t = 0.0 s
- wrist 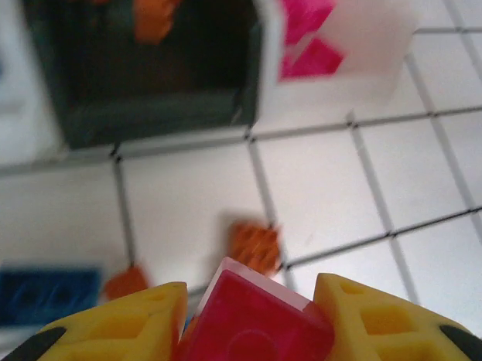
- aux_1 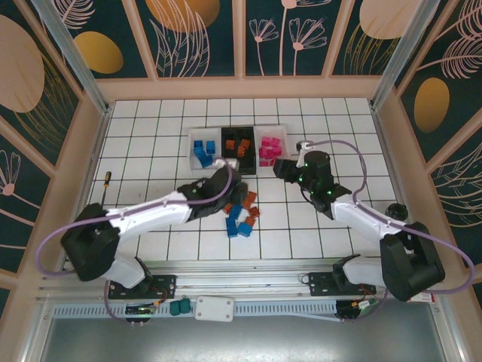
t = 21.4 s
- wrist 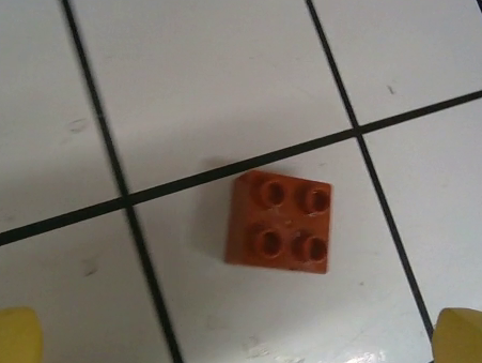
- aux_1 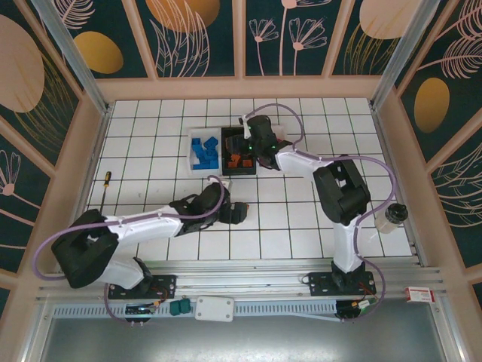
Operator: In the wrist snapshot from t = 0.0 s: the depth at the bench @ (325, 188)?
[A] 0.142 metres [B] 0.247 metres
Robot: B
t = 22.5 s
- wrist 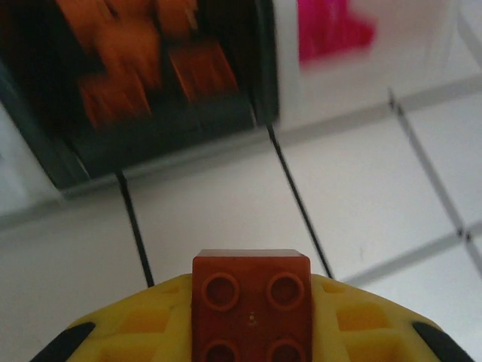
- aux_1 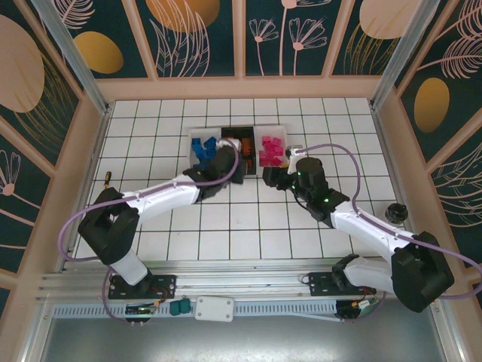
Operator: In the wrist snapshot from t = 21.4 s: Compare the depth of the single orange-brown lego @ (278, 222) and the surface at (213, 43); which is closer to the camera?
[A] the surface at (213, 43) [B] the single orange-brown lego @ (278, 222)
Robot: B
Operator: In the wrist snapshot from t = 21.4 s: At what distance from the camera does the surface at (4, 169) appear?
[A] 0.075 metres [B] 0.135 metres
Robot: B
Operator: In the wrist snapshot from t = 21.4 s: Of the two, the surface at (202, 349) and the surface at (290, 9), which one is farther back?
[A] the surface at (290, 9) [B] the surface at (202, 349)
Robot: A
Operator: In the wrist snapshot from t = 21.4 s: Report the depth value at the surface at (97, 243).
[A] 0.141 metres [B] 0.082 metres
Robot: A
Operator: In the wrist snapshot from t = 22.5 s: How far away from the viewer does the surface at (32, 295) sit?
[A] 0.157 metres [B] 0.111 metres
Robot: A
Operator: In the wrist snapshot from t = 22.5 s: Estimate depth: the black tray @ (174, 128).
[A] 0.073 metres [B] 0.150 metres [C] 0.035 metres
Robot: B
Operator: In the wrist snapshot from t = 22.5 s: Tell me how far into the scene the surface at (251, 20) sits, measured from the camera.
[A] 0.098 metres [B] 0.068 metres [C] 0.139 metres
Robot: C
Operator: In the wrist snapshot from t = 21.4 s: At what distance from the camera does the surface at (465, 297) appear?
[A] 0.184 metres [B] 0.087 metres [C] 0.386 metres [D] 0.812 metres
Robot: A
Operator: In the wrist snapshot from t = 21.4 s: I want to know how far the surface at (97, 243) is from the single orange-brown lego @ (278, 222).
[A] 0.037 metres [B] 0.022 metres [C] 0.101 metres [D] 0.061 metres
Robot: D
